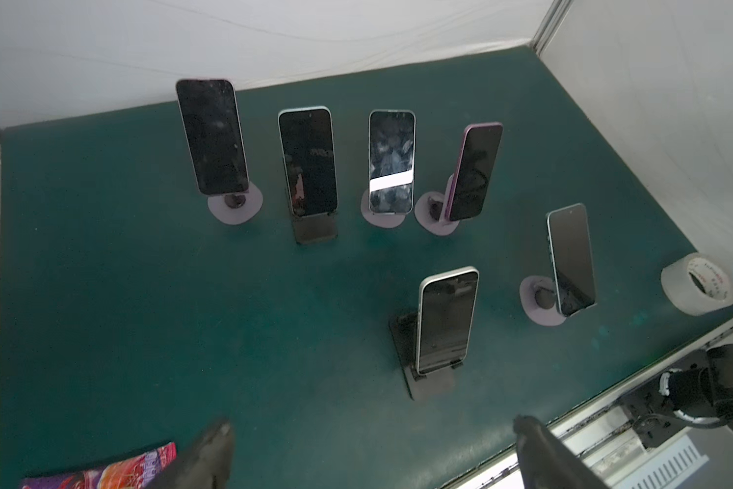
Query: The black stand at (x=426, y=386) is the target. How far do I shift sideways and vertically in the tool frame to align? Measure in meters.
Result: Right by 0.080 m, then down by 0.286 m.
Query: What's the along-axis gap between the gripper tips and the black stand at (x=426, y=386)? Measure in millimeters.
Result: 280 mm.
